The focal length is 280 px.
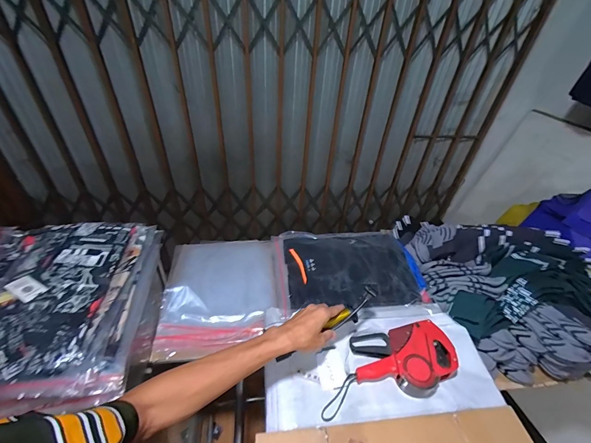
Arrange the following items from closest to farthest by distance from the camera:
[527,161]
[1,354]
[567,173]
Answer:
[1,354]
[567,173]
[527,161]

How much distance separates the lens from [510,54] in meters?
1.43

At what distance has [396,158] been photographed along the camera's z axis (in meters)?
1.74

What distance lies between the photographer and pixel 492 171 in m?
1.58

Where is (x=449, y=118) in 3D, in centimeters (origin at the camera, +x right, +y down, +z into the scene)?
(88.5, -59.1, 162.8)

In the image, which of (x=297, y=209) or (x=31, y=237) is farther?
(x=297, y=209)

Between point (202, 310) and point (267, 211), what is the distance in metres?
1.18

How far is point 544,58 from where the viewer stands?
1.29m

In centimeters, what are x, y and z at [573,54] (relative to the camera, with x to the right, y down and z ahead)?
(116.9, -70.1, 118.9)

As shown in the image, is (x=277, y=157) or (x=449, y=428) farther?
(x=277, y=157)

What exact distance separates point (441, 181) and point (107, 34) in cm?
203.8

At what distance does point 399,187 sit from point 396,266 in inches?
46.46

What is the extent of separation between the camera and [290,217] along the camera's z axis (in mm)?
2009

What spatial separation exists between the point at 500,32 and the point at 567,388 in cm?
166.7

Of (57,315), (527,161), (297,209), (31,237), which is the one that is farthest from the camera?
(297,209)

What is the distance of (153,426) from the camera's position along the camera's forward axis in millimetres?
384

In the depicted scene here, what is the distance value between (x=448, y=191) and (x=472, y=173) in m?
0.23

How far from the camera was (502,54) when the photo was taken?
1430mm

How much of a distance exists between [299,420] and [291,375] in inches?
3.19

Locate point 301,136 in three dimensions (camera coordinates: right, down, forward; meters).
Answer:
(0.034, -0.502, 1.676)

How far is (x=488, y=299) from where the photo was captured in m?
0.69

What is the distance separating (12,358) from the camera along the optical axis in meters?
0.43
